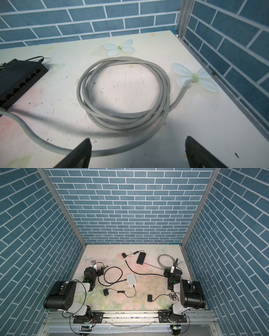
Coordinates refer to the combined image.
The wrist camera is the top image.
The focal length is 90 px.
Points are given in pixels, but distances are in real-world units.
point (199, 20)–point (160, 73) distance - 280 mm.
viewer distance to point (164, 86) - 196 mm.
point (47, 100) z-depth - 203 mm.
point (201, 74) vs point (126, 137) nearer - Point (126, 137).
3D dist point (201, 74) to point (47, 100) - 355 mm.
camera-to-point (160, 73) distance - 221 mm.
